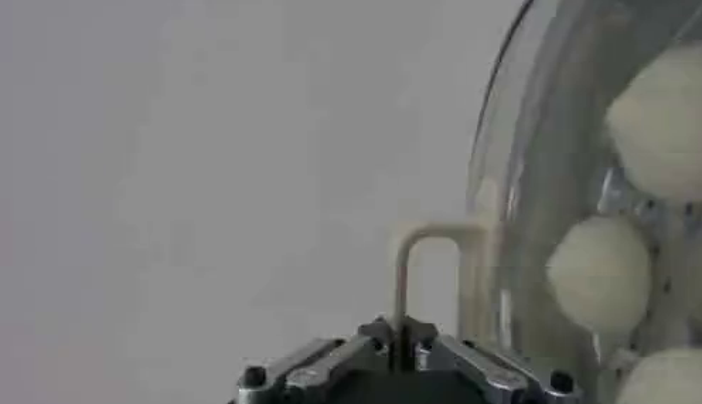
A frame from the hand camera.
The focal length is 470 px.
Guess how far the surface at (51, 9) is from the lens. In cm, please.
53.6
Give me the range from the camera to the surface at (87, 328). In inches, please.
21.6
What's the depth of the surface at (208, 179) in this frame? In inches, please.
21.7
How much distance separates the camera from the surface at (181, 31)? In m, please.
0.543
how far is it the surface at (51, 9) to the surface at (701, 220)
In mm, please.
639
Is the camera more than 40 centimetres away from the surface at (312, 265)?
Yes
